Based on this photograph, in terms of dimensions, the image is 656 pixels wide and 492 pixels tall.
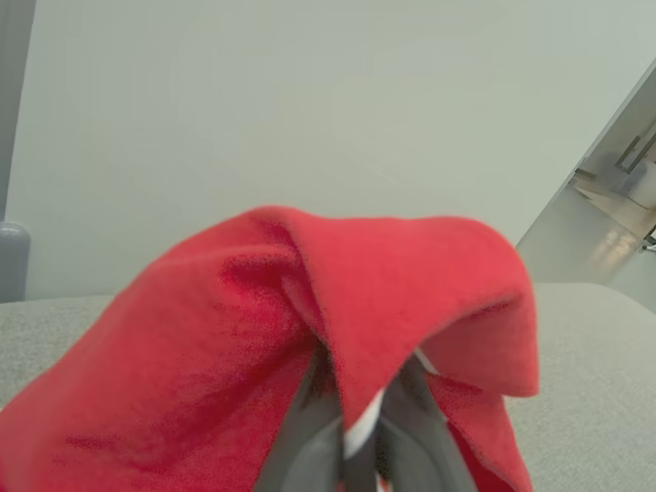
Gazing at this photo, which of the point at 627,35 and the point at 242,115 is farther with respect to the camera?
the point at 627,35

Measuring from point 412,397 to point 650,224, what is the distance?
4.525 meters

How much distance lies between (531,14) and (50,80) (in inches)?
24.03

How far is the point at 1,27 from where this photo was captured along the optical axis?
0.426m

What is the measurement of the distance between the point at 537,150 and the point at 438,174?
242mm

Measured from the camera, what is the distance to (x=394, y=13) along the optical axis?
1.978ft

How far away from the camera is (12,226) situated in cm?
52.2

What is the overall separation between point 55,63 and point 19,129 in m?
0.071

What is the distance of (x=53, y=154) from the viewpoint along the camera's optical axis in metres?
0.507

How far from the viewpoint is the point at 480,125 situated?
80.8 cm

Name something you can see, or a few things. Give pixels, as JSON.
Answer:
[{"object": "clothing", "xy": [150, 437]}]

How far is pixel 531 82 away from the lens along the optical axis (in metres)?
0.807

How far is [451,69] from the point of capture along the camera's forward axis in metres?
0.701

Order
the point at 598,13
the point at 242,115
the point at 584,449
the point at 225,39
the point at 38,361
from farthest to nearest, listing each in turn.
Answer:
the point at 598,13
the point at 242,115
the point at 225,39
the point at 584,449
the point at 38,361

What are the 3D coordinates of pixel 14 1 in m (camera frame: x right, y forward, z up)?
(-0.251, 0.421, 0.196)

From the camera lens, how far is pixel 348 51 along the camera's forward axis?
0.604 meters

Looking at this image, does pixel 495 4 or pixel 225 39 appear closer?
pixel 225 39

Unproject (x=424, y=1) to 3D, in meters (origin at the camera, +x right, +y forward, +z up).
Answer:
(0.113, 0.613, 0.286)
